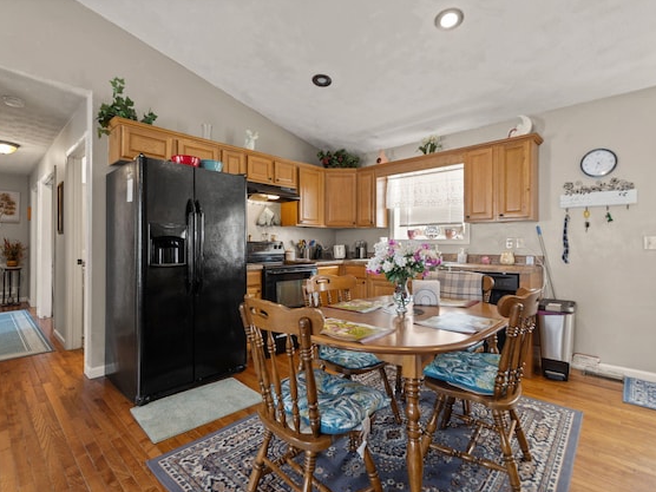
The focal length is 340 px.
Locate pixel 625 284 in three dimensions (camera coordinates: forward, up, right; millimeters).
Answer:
(3204, -350, 2668)

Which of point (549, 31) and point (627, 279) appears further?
point (627, 279)

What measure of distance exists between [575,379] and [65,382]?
174 inches

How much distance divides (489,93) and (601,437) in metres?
2.90

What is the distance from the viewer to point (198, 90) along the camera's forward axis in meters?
3.67

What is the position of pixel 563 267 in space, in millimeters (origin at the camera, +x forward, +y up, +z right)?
(3477, -209, 2309)

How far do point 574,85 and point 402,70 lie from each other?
151 cm

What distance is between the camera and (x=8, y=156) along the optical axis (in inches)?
193

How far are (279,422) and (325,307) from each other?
0.90 meters

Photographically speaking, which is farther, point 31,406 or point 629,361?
point 629,361

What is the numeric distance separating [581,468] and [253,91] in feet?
13.6

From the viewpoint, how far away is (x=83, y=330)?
3.76 meters

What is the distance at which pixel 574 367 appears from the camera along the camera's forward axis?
3.36 meters

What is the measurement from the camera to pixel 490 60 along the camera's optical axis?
114 inches

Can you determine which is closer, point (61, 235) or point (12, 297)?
point (61, 235)

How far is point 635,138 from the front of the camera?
3.16 m

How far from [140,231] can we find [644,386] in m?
4.23

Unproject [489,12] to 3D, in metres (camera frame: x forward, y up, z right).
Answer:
(2.43, 1.63, 1.11)

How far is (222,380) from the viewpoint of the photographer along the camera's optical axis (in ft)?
9.45

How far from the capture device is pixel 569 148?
3438 millimetres

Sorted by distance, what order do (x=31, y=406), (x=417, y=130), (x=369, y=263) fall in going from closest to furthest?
(x=369, y=263) → (x=31, y=406) → (x=417, y=130)

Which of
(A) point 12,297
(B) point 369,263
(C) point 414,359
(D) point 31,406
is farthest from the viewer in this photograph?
(A) point 12,297

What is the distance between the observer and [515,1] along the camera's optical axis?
2.32 metres
